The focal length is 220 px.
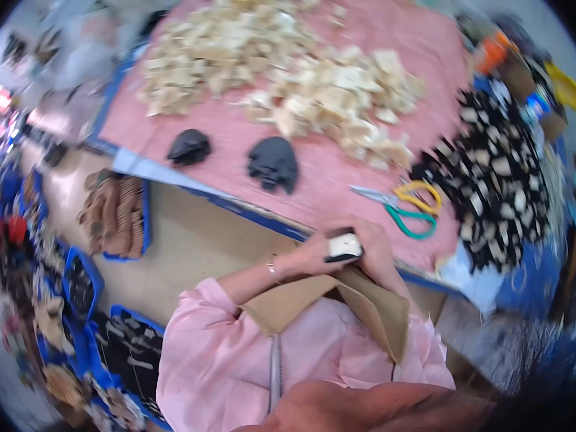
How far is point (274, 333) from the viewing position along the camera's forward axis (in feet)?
0.701

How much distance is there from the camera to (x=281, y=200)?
419 millimetres

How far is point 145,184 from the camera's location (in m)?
1.008

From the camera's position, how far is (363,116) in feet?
1.186

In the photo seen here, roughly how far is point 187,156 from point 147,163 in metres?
0.140

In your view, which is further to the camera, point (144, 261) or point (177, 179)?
point (144, 261)

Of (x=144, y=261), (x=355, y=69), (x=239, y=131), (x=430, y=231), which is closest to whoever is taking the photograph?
(x=355, y=69)

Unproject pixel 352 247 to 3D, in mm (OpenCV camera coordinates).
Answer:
(87, 42, 289)

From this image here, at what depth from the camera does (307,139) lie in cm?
41.8

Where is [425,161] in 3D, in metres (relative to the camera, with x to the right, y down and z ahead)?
(0.279, -0.110, 0.376)

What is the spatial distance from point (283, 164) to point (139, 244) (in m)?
1.012

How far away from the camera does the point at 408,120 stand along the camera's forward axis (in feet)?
1.276

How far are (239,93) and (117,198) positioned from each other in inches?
34.82

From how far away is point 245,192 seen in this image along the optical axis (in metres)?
0.427

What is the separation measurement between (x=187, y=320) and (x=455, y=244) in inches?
19.89

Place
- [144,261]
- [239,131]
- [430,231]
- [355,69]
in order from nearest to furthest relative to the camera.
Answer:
[355,69] → [430,231] → [239,131] → [144,261]

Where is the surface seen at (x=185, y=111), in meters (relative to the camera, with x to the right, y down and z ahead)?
(-0.247, -0.254, 0.448)

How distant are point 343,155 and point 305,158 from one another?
75mm

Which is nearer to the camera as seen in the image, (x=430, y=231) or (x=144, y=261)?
(x=430, y=231)

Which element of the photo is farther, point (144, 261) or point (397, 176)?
point (144, 261)

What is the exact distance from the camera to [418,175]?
0.382 meters

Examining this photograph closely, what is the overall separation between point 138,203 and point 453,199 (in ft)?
4.225

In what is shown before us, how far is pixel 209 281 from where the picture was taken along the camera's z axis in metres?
0.368
